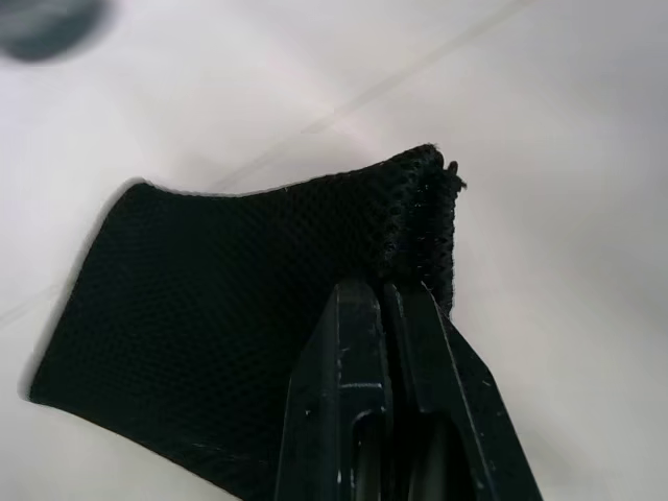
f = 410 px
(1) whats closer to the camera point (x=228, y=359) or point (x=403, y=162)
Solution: point (x=403, y=162)
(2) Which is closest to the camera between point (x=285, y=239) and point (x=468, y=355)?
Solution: point (x=468, y=355)
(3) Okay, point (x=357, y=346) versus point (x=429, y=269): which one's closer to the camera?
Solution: point (x=357, y=346)
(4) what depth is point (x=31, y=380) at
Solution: about 6.7 inches
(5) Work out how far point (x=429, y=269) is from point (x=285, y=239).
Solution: about 2.0 inches
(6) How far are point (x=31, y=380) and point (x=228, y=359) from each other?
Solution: about 4.2 inches
